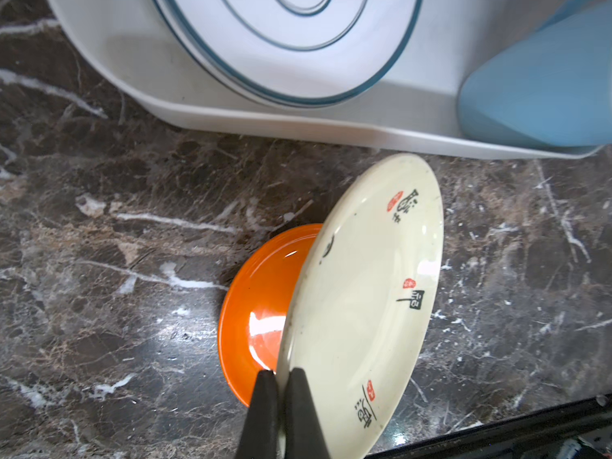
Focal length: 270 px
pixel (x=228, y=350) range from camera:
0.19 m
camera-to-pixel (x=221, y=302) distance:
0.21 m
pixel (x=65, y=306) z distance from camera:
0.17 m
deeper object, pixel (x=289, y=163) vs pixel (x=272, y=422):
Pixel (x=289, y=163)
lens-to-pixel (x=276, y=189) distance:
0.21 m
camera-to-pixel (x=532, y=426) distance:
0.39 m
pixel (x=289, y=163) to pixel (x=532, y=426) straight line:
0.46 m
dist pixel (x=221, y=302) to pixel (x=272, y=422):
0.15 m
